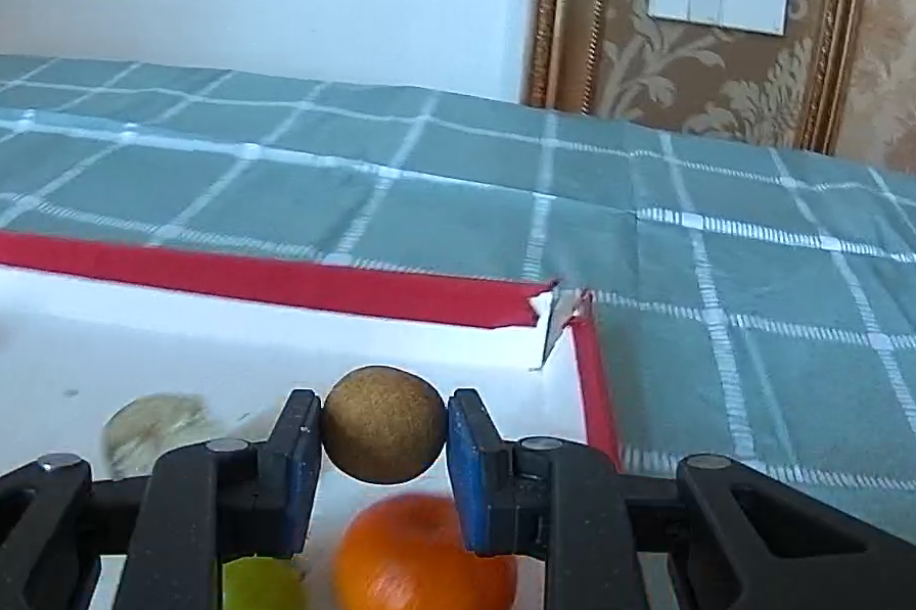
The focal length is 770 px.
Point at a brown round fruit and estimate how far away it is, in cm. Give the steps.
Position in the image: (380, 415)
Endpoints: (383, 366), (383, 483)
Size in pixels = 483 - 366 = 117 px
True size ≈ 2.2 cm
Distance from the camera = focal length · true size / size in pixels = 770 · 2.2 / 117 = 14.5 cm
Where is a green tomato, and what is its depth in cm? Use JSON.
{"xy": [256, 585], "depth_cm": 15.8}
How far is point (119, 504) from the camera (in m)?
0.088
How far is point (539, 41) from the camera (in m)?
0.772
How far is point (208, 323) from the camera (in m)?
0.286
